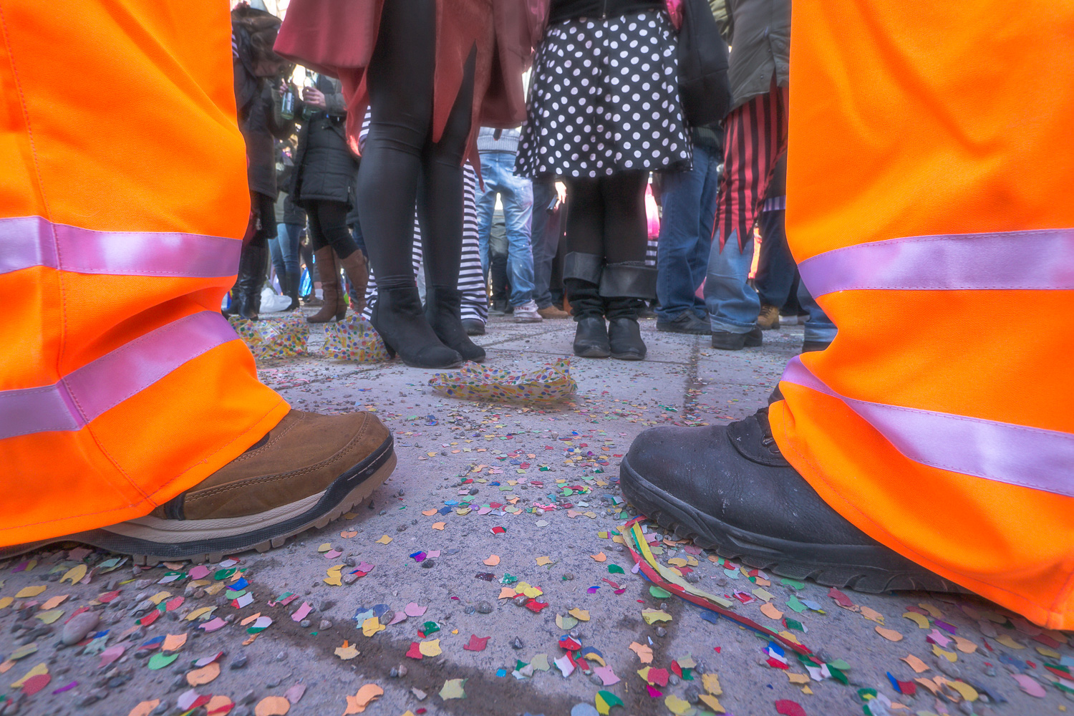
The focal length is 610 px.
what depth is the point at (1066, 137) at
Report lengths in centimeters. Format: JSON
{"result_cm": 32.4}
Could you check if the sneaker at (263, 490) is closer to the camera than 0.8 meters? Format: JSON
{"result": true}
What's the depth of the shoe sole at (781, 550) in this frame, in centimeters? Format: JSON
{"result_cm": 41.1}
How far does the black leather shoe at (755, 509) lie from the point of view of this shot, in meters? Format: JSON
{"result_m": 0.424}
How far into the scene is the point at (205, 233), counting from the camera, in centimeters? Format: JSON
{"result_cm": 43.3}
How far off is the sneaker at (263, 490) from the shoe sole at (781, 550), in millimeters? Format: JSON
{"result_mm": 358}
